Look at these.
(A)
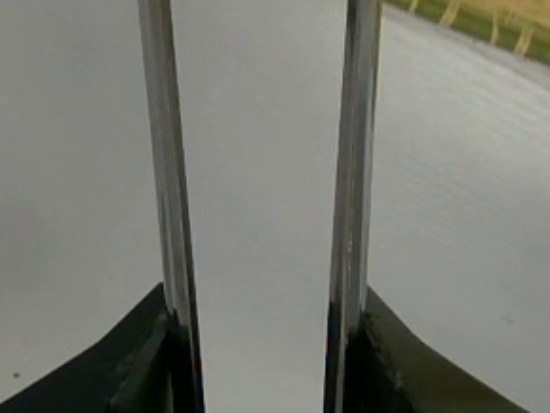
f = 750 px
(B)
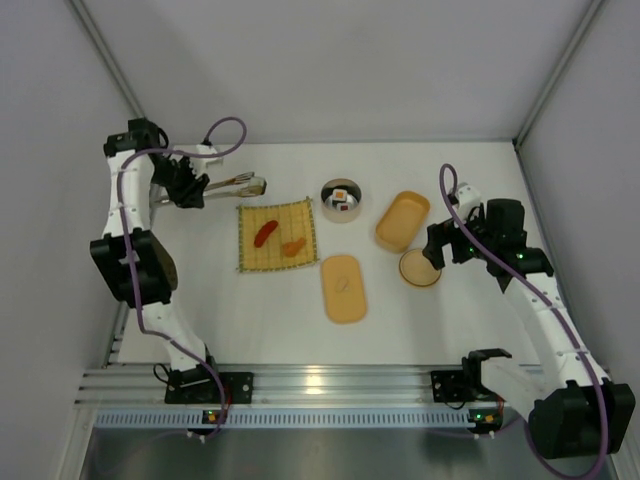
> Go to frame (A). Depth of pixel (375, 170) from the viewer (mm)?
around 310 mm
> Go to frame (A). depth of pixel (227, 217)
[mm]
around 320 mm
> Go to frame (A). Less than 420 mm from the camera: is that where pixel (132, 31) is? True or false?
true
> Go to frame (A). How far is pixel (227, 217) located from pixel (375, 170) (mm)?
around 66 mm
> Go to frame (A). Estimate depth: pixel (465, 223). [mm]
around 316 mm
